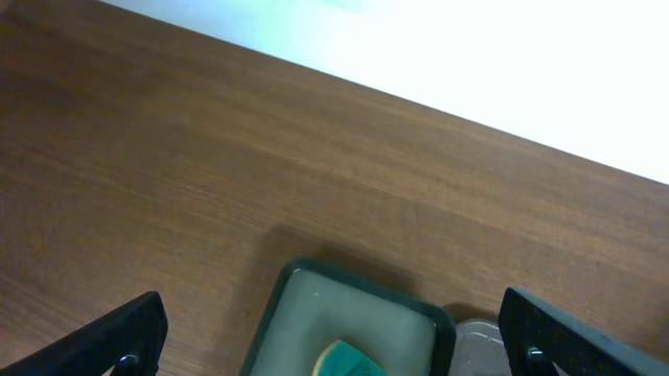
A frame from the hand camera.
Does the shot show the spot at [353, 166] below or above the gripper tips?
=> The spot at [353, 166] appears above the gripper tips in the shot.
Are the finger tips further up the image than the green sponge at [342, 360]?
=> Yes.
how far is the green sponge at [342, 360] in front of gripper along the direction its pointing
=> 0.151 m in the pointing direction.
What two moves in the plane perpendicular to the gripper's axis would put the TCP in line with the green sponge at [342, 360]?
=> Go 0.007 m right and 0.223 m down.
